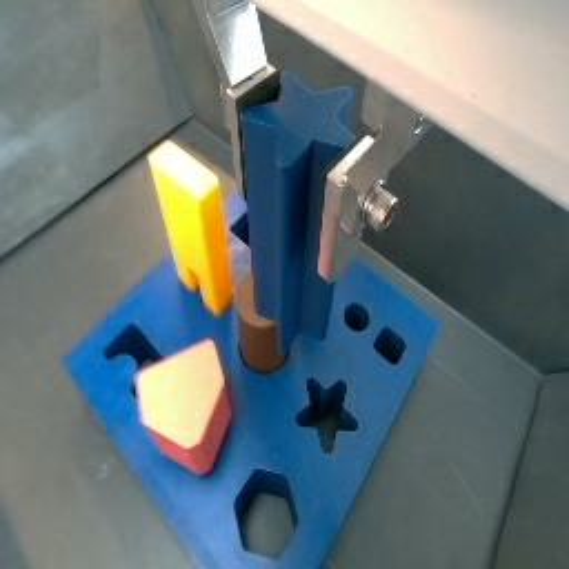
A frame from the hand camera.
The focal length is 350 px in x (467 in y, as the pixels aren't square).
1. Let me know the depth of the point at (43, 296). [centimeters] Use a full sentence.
Looking through the camera, the point at (43, 296) is about 38 cm away.
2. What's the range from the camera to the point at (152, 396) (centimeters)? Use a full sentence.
The point at (152, 396) has a depth from the camera of 22 cm.
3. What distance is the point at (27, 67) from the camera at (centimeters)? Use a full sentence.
The point at (27, 67) has a depth from the camera of 42 cm.
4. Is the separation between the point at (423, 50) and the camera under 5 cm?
no
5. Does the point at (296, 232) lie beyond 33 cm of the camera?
no
